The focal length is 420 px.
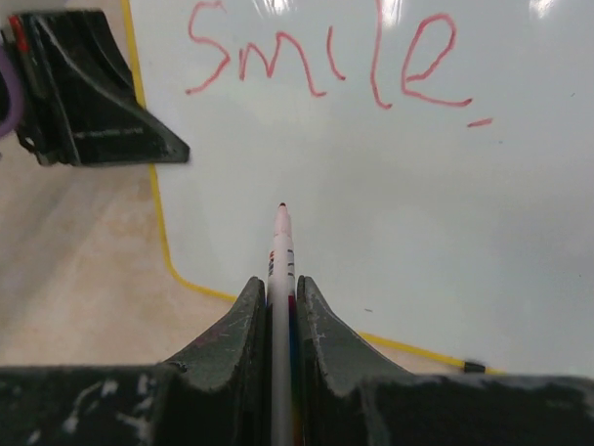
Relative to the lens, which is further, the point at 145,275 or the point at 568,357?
the point at 145,275

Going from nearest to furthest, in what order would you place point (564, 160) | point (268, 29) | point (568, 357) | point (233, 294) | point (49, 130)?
point (564, 160)
point (268, 29)
point (568, 357)
point (49, 130)
point (233, 294)

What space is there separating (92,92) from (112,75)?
0.089 feet

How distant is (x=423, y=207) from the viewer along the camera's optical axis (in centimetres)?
25.0

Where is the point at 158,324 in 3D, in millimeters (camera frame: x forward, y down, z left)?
(377, 91, 124)

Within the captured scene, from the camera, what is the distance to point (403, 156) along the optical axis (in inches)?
9.45

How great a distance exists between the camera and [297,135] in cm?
26.0

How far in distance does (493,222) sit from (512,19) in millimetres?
104

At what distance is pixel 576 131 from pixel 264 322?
0.184m

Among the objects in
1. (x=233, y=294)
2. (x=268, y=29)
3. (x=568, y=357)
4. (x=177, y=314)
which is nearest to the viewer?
(x=268, y=29)

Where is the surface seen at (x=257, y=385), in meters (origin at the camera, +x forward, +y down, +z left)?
(0.091, 0.035, 0.009)

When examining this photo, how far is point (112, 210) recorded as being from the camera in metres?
0.440

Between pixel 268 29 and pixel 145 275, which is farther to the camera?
pixel 145 275

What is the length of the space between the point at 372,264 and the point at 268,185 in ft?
0.288

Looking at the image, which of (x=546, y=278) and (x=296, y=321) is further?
(x=546, y=278)

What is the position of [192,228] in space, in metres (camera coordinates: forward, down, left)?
(0.332, 0.004, 0.082)

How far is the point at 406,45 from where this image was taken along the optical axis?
0.214 m

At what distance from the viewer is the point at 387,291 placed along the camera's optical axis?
288 mm

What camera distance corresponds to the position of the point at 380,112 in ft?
0.768

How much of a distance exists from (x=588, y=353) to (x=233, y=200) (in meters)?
0.246

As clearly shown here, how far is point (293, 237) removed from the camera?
0.975 feet

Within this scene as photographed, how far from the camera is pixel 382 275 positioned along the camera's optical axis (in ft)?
0.928

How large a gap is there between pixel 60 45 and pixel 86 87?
1.10 inches
